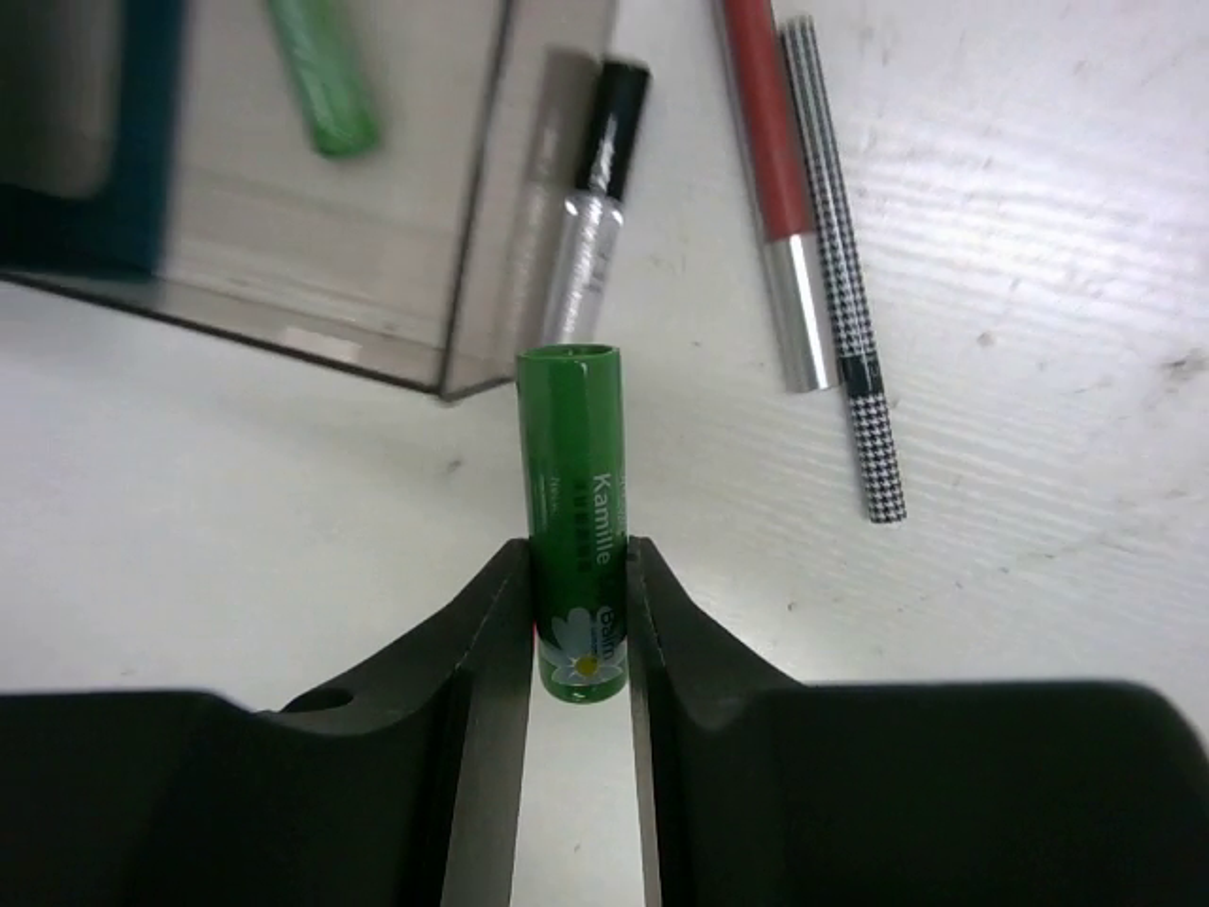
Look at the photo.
Would a robot be mistaken if it reported that the green tube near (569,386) appears right of the houndstooth pencil near (841,263) in the camera image?
A) yes B) no
A
After rotating the image 360 degrees, is the green tube on the left or right of the red pencil near (796,263)?
A) left B) right
A
If this photo were flipped top-to-bottom, would the black cap near (601,171) appear to the left or right of the red pencil near (796,263)?
A) left B) right
A
In a camera frame with z pointing forward, is the z-offset from the green tube to the houndstooth pencil near (841,263) negative or positive?
A) negative B) positive
B
If depth is the z coordinate along the optical axis, pointing away from the lens, is the depth of the green tube higher than that of the black cap near (601,171)?
A) no B) yes
A
